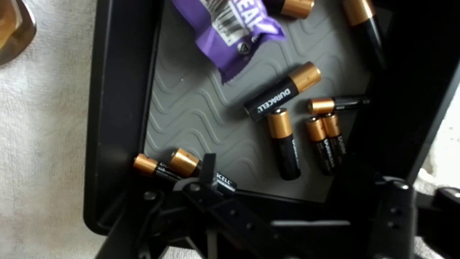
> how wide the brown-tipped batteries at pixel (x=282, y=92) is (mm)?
Something like 12 mm.
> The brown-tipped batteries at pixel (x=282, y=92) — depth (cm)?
Estimated at 15.7 cm.
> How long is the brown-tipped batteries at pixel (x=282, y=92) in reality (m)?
I'd put the brown-tipped batteries at pixel (x=282, y=92) at 0.049 m.
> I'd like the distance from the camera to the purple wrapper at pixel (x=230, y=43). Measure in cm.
Depth: 13.6 cm.
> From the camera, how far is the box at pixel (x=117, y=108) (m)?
Around 0.136 m.
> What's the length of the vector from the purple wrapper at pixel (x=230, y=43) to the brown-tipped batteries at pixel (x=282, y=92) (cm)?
Estimated: 4.3 cm.
